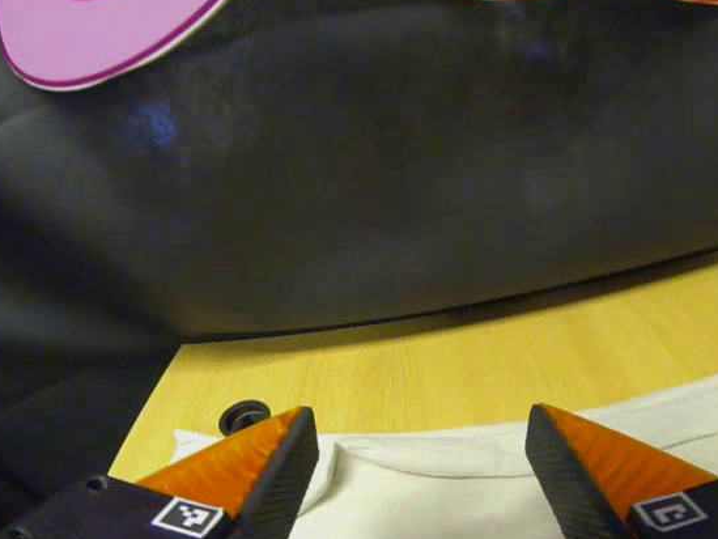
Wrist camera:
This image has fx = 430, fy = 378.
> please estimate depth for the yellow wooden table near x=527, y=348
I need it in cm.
The camera is separated from the yellow wooden table near x=527, y=348 by 34.1cm.
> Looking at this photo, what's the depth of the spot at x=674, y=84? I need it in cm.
The camera is separated from the spot at x=674, y=84 by 24.0cm.
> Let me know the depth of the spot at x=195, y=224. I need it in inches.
Relative to the camera, the spot at x=195, y=224 sits at a depth of 13.4in.
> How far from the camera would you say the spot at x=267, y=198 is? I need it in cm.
The distance between the lens and the spot at x=267, y=198 is 32.3cm.
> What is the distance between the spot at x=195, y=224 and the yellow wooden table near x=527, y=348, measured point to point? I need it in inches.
The estimated distance from the yellow wooden table near x=527, y=348 to the spot at x=195, y=224 is 12.3in.
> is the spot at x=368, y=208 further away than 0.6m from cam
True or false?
False
